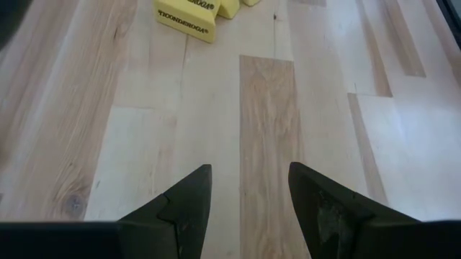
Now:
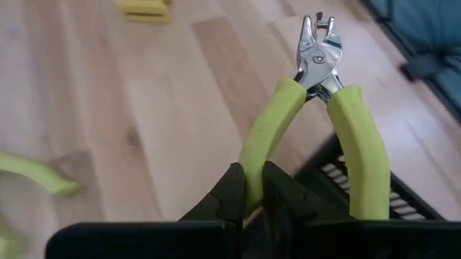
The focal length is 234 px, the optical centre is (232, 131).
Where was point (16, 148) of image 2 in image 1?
out of view
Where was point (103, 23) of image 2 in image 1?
[127, 14]
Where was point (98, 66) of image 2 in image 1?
[89, 70]
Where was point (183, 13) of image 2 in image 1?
[237, 38]
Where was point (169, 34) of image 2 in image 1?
[205, 61]
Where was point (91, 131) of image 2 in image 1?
[22, 166]
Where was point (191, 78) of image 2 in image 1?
[208, 137]
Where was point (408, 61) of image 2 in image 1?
out of view
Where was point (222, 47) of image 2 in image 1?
[271, 106]
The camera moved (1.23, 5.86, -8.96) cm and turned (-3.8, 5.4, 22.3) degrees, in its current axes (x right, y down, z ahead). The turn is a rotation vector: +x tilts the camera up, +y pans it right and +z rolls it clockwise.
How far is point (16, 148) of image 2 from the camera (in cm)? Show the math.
In image 1: out of view, so can't triangulate
Depth by eye ≈ 20.2 cm
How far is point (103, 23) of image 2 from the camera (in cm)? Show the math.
In image 1: (127, 14)
Lens distortion: small
Without the rotation = (127, 14) rotated by (3.8, -5.4, -22.3) degrees = (52, 45)
Shift in x = 52 - 103 = -51 px
Pixels from centre = 52 - 232 = -180 px
Depth = (focal length × move right - pixels from centre × move ahead) / shift = (234 × 1.23 - (-180) × (-8.96)) / (-51) = (287.82 - 1612.8) / (-51) = -1324.98 / (-51) = 26.0 cm
